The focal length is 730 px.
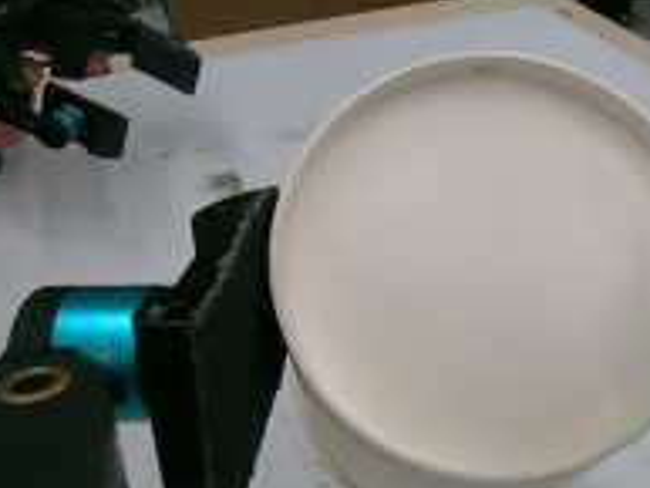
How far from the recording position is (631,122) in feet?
0.313

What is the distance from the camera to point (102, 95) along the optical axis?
20.88 inches

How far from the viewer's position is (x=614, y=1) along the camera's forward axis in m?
1.453

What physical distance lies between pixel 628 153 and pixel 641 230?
0.011m

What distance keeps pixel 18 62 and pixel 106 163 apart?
93mm

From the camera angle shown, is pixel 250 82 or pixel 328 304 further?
pixel 250 82

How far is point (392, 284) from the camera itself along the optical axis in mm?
93

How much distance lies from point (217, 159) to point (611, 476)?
0.968ft

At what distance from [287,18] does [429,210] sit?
78.82 inches

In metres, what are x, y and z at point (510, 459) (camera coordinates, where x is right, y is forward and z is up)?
(0.022, 0.084, -0.026)

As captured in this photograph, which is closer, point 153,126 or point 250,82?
point 153,126

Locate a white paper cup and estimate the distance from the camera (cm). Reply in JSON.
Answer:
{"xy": [486, 277], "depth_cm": 9.2}

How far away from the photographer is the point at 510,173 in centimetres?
9.7

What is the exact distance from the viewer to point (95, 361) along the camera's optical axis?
3.28 inches

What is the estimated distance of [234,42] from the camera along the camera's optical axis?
0.610m

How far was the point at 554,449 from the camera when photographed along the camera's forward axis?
0.084 metres

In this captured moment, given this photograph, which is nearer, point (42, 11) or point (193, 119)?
point (42, 11)

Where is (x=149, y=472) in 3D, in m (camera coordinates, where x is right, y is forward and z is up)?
(-0.064, 0.275, -0.085)
